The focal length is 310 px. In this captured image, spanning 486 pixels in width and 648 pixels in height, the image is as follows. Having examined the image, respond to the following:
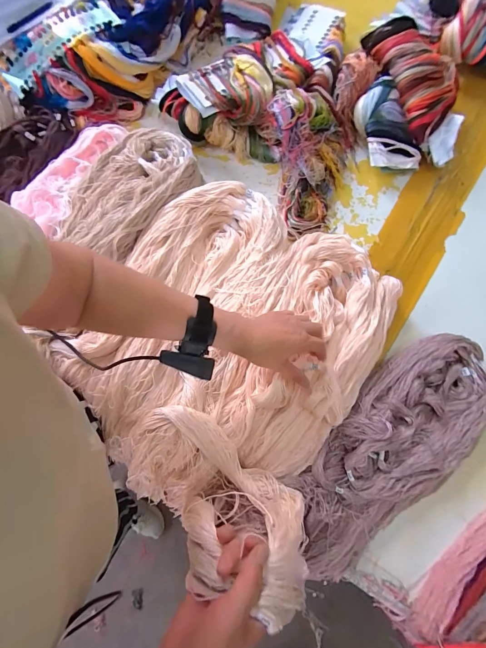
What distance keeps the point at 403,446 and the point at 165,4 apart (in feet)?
3.041

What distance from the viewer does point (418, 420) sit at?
52.2 cm

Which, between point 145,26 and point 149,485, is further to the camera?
point 145,26

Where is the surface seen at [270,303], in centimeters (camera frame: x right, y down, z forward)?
(4.6, -3.4, 51.5)

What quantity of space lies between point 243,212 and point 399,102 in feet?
1.284

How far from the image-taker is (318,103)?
1.861 ft

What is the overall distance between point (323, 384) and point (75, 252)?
37.5 centimetres

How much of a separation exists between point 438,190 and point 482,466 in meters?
0.529

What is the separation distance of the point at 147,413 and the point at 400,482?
41.6 cm

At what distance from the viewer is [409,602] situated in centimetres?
50.1

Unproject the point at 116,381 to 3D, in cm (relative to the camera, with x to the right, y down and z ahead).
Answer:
(-19.9, 9.1, 48.8)

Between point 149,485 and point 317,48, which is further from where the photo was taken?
point 317,48

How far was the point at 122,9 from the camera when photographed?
2.048 feet

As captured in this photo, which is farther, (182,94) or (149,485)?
(182,94)

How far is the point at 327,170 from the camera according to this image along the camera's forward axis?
0.623 metres

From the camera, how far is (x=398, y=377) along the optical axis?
1.728 ft

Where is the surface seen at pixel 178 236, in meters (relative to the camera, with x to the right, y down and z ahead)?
(-0.112, -0.153, 0.539)

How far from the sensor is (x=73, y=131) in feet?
2.028

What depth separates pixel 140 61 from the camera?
2.019 ft

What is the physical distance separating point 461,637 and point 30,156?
1.091m

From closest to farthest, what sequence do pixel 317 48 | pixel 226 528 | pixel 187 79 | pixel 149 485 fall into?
pixel 226 528 → pixel 149 485 → pixel 187 79 → pixel 317 48

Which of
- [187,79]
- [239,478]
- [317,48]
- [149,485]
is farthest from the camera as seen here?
[317,48]

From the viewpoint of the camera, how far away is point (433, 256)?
611 millimetres
